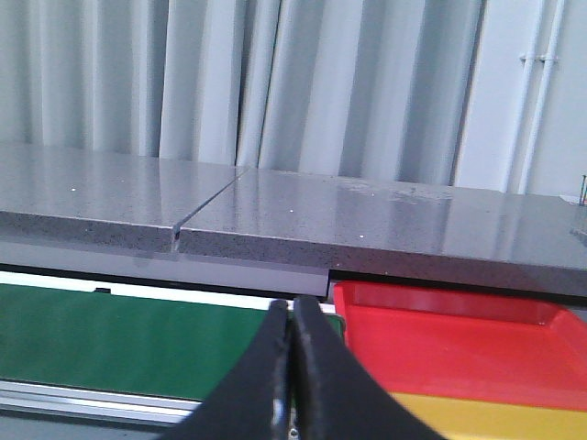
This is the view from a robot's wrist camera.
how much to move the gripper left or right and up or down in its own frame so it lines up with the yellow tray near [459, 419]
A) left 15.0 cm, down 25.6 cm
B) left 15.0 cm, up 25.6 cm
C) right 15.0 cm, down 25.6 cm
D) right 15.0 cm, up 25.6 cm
C)
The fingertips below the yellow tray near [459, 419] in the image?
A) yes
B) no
B)
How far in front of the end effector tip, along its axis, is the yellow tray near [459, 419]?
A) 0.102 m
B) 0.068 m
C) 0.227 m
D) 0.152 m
C)
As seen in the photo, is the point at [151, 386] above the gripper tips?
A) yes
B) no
B)
